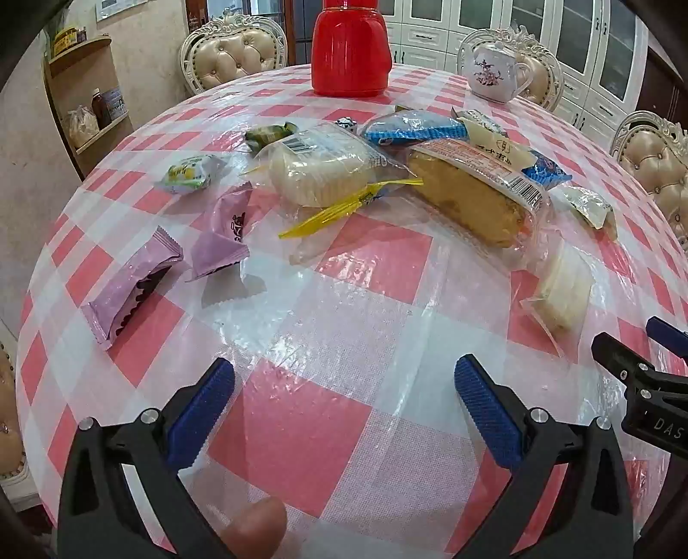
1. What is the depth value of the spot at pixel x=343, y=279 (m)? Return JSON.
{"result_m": 0.144}
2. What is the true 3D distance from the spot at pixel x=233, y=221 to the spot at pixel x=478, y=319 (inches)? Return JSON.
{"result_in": 6.3}
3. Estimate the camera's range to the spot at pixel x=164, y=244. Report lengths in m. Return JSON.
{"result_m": 0.141}
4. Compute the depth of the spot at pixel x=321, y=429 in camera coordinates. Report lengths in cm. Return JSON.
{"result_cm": 9.9}
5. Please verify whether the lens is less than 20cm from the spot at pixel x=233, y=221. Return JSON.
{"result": true}
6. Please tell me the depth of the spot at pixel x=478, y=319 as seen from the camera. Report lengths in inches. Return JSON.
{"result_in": 5.0}
